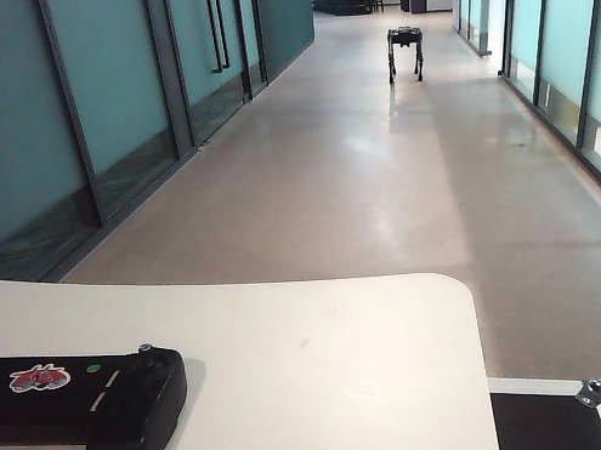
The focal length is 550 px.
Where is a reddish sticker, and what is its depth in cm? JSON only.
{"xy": [45, 377], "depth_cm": 43.4}
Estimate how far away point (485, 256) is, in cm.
210.5
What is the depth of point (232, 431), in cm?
41.4
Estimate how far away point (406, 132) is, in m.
3.704
